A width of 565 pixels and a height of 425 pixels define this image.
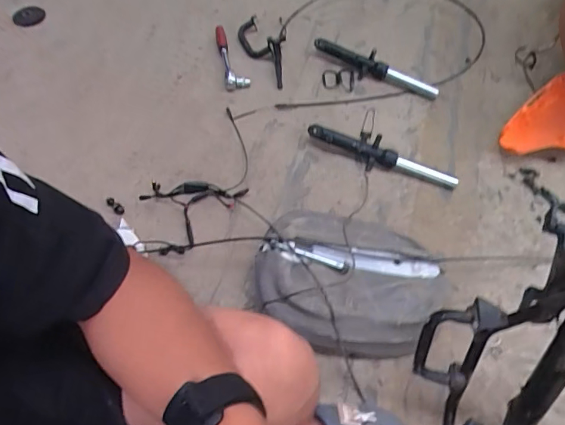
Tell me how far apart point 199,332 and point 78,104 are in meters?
0.92

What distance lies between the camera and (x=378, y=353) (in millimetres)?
787

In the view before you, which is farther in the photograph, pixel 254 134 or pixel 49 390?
pixel 254 134

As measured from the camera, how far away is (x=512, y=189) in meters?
1.01

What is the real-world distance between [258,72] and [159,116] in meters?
0.26

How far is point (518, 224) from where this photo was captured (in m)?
0.97

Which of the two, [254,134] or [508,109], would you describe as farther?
[508,109]

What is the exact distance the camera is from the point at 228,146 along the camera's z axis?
3.293 feet

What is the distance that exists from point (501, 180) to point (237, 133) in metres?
0.60

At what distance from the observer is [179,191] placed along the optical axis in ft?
3.08

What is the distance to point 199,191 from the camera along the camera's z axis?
3.071 ft

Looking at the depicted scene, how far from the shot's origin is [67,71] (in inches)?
43.37

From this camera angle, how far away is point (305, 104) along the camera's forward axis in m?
1.05

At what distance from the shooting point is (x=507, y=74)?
3.874ft

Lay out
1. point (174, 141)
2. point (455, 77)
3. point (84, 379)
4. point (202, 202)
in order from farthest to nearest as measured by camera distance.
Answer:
1. point (455, 77)
2. point (174, 141)
3. point (202, 202)
4. point (84, 379)

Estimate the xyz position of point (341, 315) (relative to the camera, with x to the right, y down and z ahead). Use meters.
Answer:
(0.100, 0.173, 0.767)

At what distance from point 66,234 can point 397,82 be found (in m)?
0.94

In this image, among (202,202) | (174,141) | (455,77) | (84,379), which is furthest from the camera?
(455,77)

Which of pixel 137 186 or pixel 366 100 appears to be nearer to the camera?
pixel 137 186

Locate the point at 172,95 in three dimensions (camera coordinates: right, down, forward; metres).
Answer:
(-0.259, -0.274, 1.070)

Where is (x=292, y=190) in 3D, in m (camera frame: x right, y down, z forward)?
(0.022, -0.048, 0.967)

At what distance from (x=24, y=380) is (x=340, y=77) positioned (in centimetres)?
92.4

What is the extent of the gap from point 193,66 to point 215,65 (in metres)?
0.07
